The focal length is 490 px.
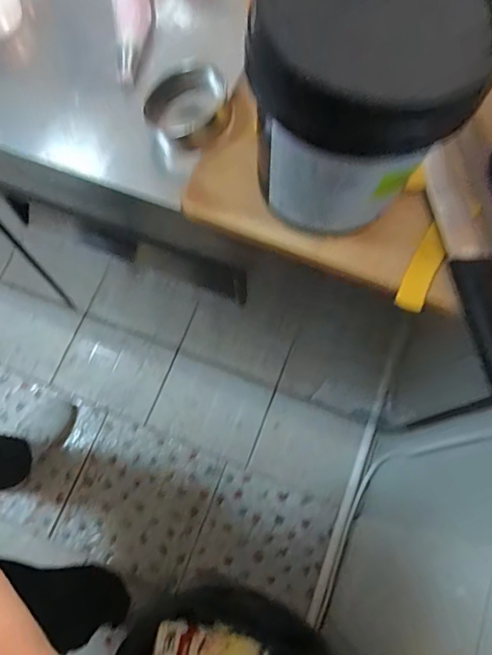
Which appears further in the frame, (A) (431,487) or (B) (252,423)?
(B) (252,423)

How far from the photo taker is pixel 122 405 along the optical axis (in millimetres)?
1123

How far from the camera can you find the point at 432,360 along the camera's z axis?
1.139m

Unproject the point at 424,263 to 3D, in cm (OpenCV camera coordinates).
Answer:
(13.7, -4.9, 39.1)

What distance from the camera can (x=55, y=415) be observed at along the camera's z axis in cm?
109.5

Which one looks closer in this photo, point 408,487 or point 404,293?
point 404,293

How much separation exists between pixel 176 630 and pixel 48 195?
0.568 metres

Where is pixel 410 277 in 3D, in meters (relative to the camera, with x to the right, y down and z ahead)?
(0.125, -0.038, 0.388)

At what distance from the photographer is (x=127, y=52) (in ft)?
1.460

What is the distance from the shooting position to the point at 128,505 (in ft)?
3.519

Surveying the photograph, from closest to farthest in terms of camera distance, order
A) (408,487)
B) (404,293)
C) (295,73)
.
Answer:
(295,73), (404,293), (408,487)

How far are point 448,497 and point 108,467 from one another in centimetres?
71.4

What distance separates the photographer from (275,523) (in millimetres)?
1062

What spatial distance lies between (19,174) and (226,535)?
33.62 inches

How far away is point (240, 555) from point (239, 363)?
0.411m

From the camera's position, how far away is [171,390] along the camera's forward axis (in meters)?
1.127

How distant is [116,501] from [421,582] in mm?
654

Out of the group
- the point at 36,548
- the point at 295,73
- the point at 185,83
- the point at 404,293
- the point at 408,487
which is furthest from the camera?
the point at 36,548

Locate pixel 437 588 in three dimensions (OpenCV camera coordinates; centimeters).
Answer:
(23.9, 32.8, 63.4)

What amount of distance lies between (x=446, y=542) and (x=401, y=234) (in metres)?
0.464

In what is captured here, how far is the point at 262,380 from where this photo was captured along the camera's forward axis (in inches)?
43.89

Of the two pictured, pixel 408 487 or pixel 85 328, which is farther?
pixel 85 328

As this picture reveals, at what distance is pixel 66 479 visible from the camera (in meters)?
1.080
